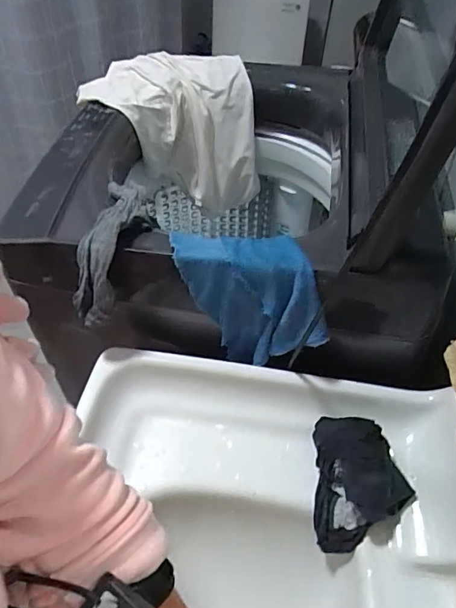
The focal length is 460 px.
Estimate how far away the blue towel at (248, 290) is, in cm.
58.1
